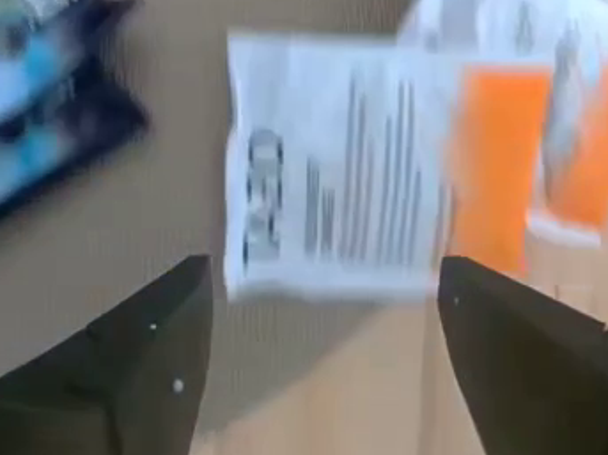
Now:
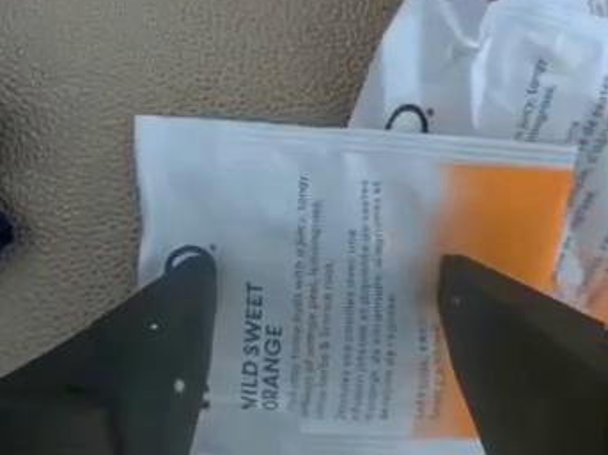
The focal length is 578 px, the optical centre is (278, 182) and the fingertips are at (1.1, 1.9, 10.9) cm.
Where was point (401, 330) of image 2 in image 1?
[425, 193]
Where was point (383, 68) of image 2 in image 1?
[420, 5]
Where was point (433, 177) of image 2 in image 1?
[453, 83]
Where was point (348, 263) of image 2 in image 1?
[386, 142]
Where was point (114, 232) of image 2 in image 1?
[212, 121]
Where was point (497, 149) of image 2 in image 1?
[498, 64]
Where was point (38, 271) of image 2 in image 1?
[159, 149]
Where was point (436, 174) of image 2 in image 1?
[456, 80]
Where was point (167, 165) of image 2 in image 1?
[252, 71]
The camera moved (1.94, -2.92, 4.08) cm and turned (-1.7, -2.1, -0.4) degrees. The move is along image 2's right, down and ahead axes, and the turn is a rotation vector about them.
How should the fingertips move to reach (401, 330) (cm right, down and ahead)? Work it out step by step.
Same point in image 1: (425, 193)
Lens distortion: small
Without the rotation = (425, 193) rotated by (1.7, 2.1, 0.4) degrees = (448, 177)
Shift in y = 177 - 330 = -153 px
Pixels from centre = 177 - 182 = -5 px
Depth = (focal length × move down - pixels from centre × move ahead) / shift = (578 × (-2.92) - (-5) × 4.08) / (-153) = (-1687.76 - (-20.4)) / (-153) = -1667.36 / (-153) = 10.9 cm
Right of the camera = (x - centre x) × depth / focal length = (401 - 278) × 10.9 / 578 = 2.3 cm
Down from the camera = (y - centre y) × depth / focal length = (330 - 182) × 10.9 / 578 = 2.8 cm
Offset = (right, down, depth) - fingertips = (2.3, 2.8, 10.9) - (1.1, 1.9, 10.9) = (1.2, 0.9, 0.0) cm
Between the fingers? yes
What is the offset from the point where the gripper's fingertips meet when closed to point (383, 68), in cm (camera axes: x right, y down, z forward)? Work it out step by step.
Same point in image 1: (420, 5)
Lens distortion: small
Without the rotation = (420, 5) rotated by (1.7, 2.1, 0.4) degrees = (445, -15)
Shift in y = -15 - 68 = -83 px
Pixels from centre = -15 - 182 = -197 px
Depth = (focal length × move down - pixels from centre × move ahead) / shift = (578 × (-2.92) - (-197) × 4.08) / (-83) = (-1687.76 - (-803.76)) / (-83) = -884 / (-83) = 10.7 cm
Right of the camera = (x - centre x) × depth / focal length = (383 - 278) × 10.7 / 578 = 1.9 cm
Down from the camera = (y - centre y) × depth / focal length = (68 - 182) × 10.7 / 578 = -2.1 cm
Offset = (right, down, depth) - fingertips = (1.9, -2.1, 10.7) - (1.1, 1.9, 10.9) = (0.8, -4.0, -0.2) cm
Between the fingers? no
